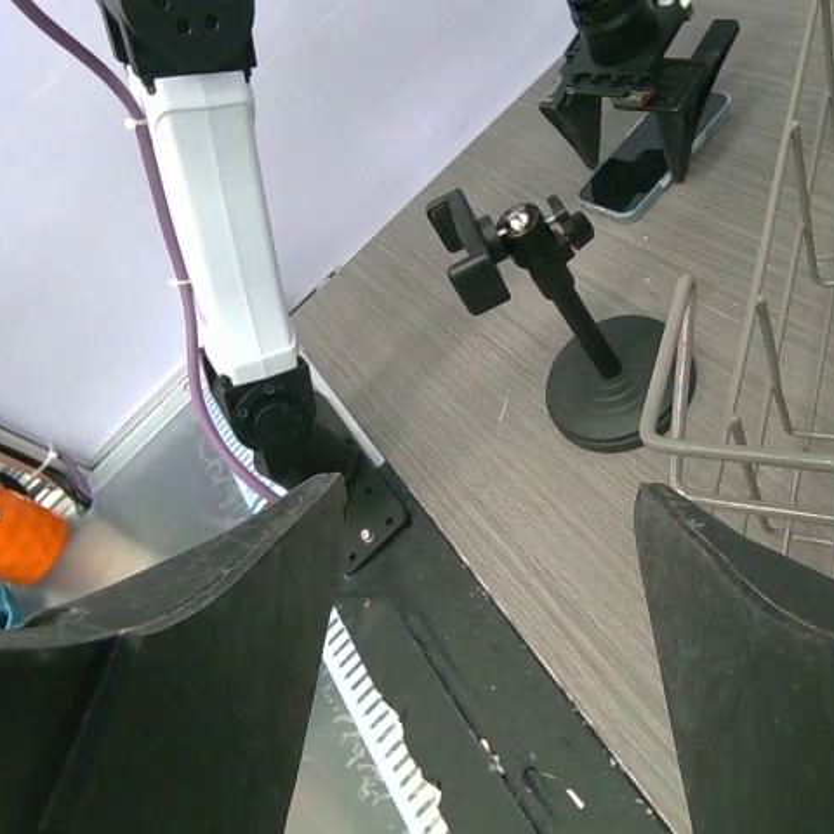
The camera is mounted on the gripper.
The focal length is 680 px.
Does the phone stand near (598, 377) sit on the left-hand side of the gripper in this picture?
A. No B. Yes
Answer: A.
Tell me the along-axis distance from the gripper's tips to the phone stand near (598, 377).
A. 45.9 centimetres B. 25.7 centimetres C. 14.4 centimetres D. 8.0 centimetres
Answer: B.
